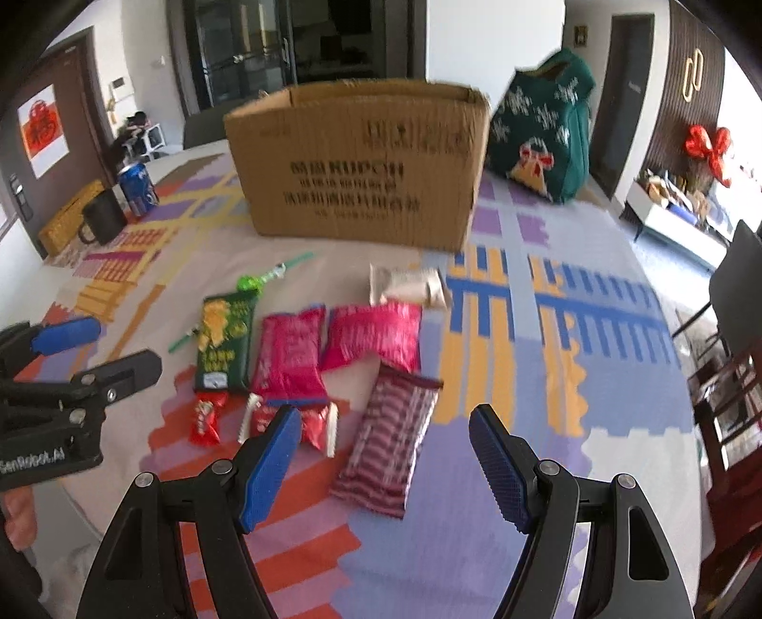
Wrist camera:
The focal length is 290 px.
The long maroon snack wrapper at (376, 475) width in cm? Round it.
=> 4
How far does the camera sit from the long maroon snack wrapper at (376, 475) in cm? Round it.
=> 16
